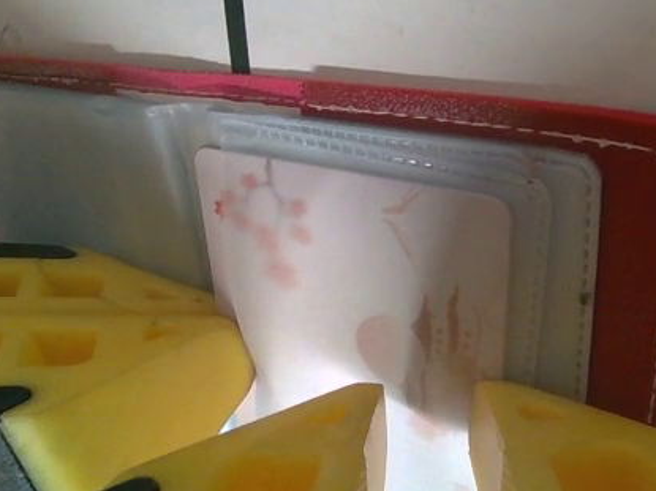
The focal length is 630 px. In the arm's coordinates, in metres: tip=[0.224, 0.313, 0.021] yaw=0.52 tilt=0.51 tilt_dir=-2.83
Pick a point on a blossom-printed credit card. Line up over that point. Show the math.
Blossom-printed credit card: pixel (365, 256)
Going straight down, the gripper lands at: (446, 397)
Offset right in the image: about -0.013 m
Offset up in the image: about 0.021 m
Image right, in the arm's axes = (cos(yaw), sin(yaw)) = (cos(0.52), sin(0.52)) = (0.868, 0.497)
Image up, in the arm's axes = (-sin(yaw), cos(yaw)) = (-0.497, 0.868)
Move = offset right * image right + offset up * image up = -0.013 * (0.868, 0.497) + 0.021 * (-0.497, 0.868) = (-0.022, 0.012) m
Goal = tip + move = (0.224, 0.313) + (-0.022, 0.012) = (0.202, 0.325) m
Distance to move = sqrt((-0.022)^2 + 0.012^2) = 0.025 m
Already lined up (within 0.02 m)? 0.025 >= 0.02, so no
